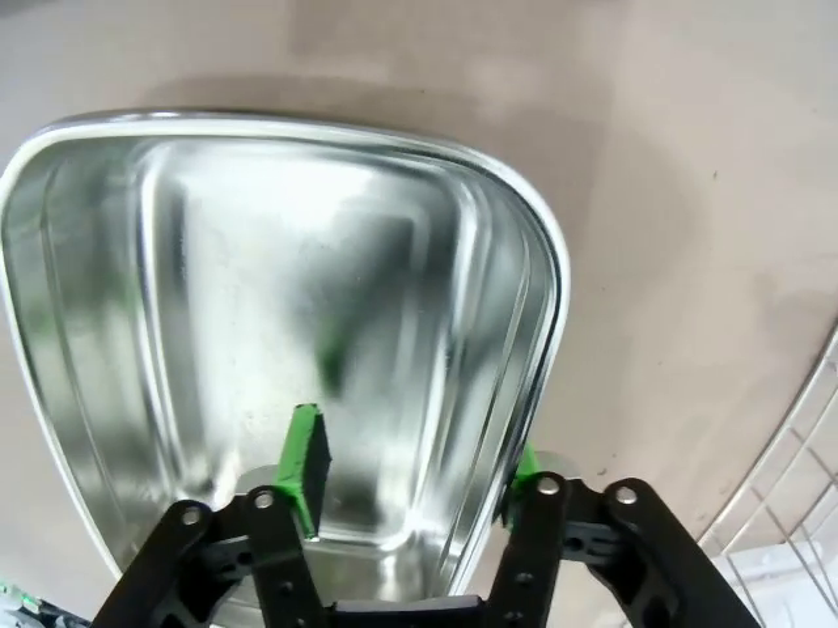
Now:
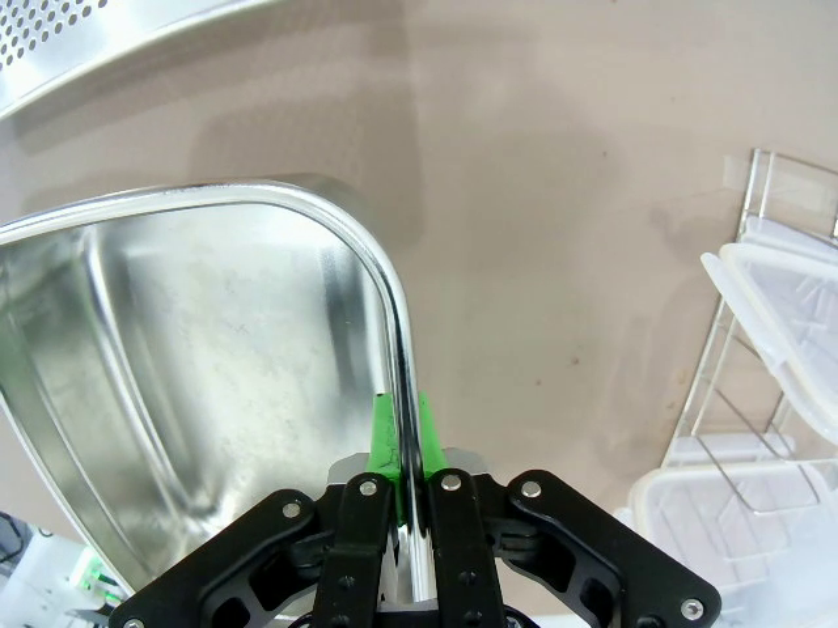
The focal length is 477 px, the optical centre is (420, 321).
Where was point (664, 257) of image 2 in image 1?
[754, 341]
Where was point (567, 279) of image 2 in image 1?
[619, 365]
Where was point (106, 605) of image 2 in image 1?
[23, 607]
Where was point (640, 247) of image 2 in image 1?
[729, 327]
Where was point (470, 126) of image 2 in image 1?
[507, 92]
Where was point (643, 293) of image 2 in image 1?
[714, 389]
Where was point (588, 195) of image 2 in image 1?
[678, 241]
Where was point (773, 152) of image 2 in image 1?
out of view
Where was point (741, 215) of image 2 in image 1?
out of view
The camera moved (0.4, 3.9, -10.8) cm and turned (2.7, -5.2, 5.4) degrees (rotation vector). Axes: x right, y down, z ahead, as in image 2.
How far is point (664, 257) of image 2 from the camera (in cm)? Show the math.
Match in image 1: (754, 341)
Lens distortion: too large to triangulate
Estimated depth ≈ 25.1 cm
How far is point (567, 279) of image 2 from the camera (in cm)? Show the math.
Match in image 1: (619, 365)
Lens distortion: too large to triangulate
Estimated depth ≈ 26.0 cm
